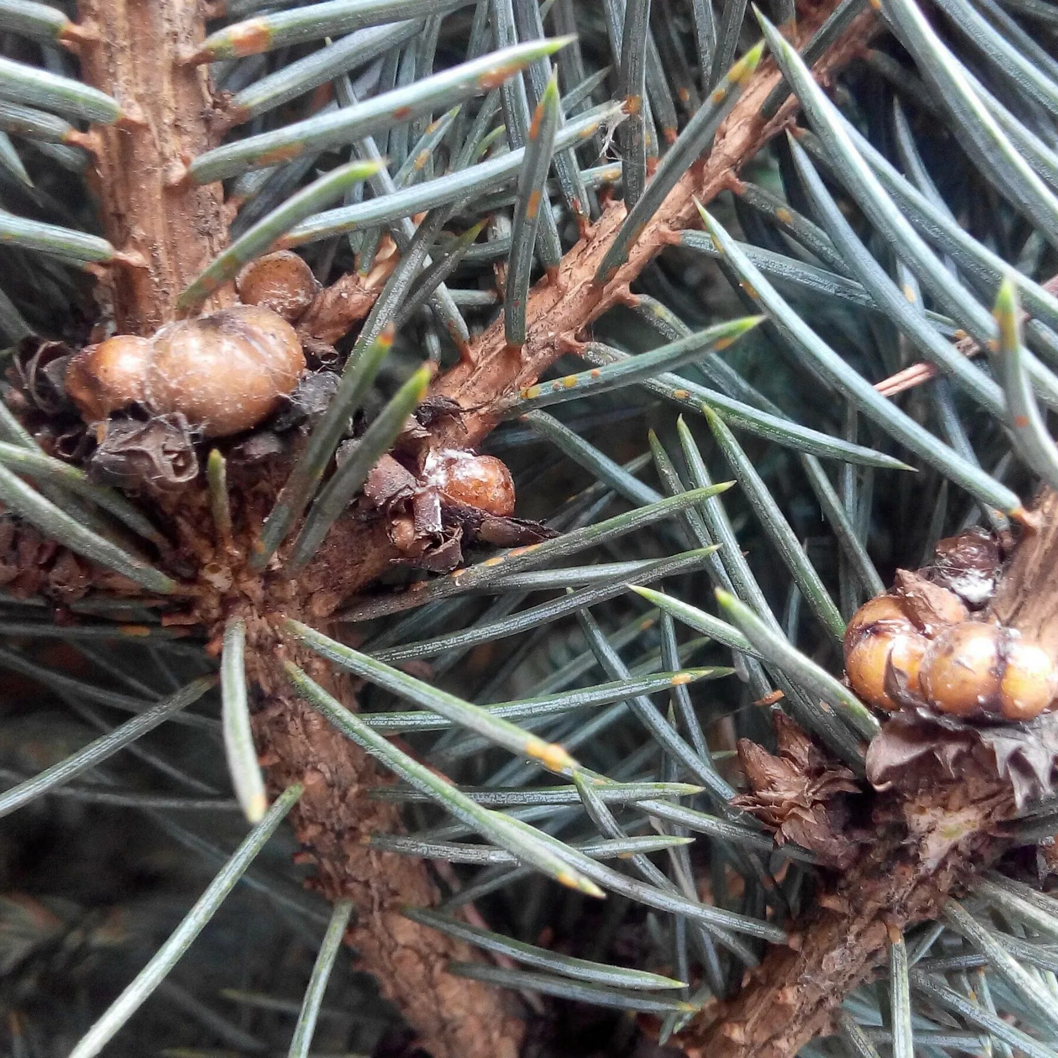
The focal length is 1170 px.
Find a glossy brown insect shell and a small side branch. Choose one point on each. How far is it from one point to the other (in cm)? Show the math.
Glossy brown insect shell: pixel (223, 369), depth ≈ 4.4 cm
Small side branch: pixel (586, 254), depth ≈ 6.0 cm
Gap in the image plane ≈ 1.6 cm
Depth gap = 6.0 − 4.4 = 1.6 cm
Straight-line distance = √(gap in the image plane² + depth gap²) = √(1.6² + 1.6²) = 2.3 cm
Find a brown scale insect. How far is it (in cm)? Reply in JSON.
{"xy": [987, 674], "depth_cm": 4.6}
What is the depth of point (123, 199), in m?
0.049
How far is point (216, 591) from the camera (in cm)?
5.1
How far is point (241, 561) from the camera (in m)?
0.050
